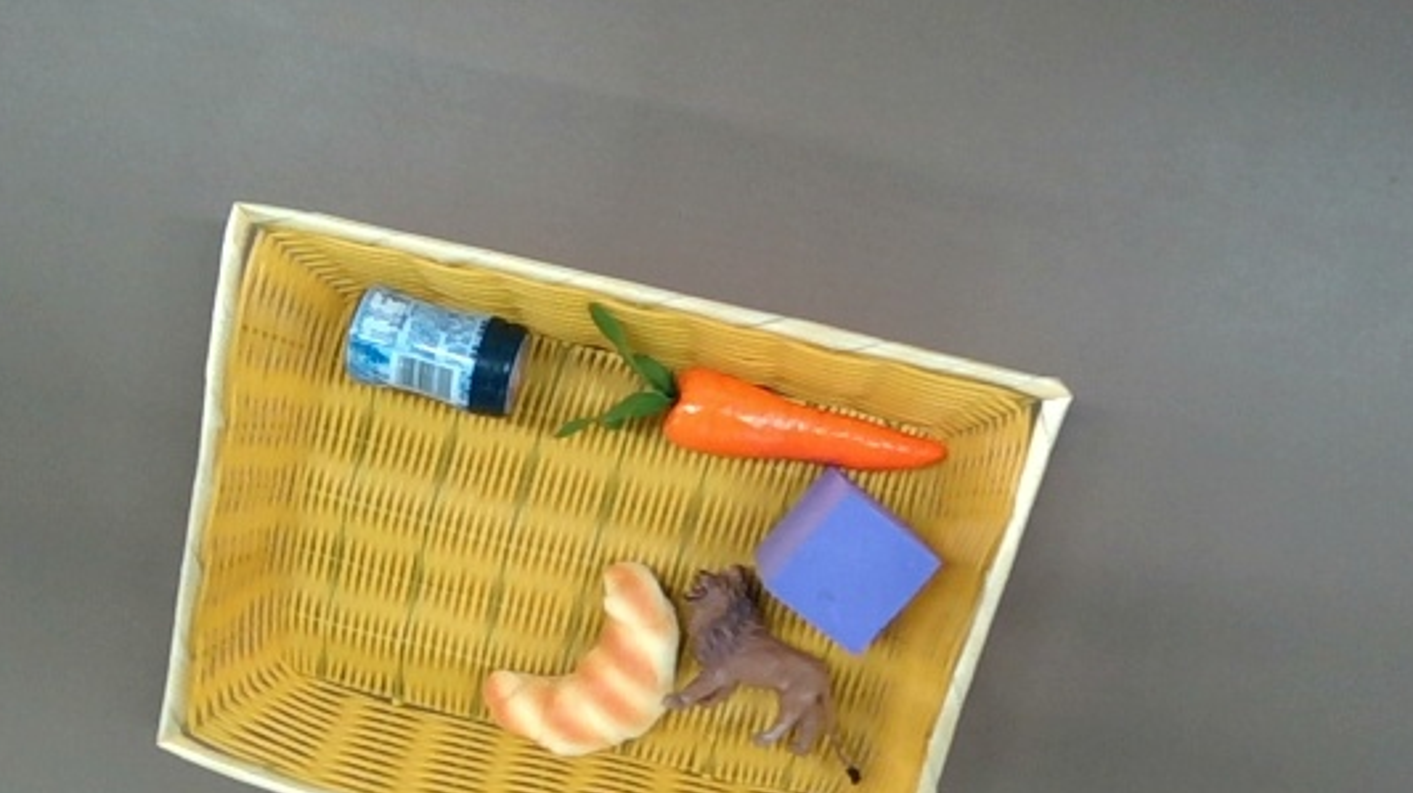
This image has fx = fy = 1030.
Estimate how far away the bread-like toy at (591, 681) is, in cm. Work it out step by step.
Physical size: about 10.2 cm
Edge pixels: (530, 737), (671, 609)
Size in pixels = sqrt((671 - 530)^2 + (737 - 609)^2) = 190 px
Depth = focal length * physical size / size in pixels = 1030 * 10.2 / 190 = 55.3 cm
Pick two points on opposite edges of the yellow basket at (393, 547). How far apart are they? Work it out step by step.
Physical size: about 37.9 cm
Edge pixels: (196, 485), (974, 662)
Size in pixels = sqrt((974 - 196)^2 + (662 - 485)^2) = 798 px
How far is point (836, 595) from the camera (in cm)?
48.6
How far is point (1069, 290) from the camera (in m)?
0.52
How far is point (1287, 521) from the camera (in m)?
0.54
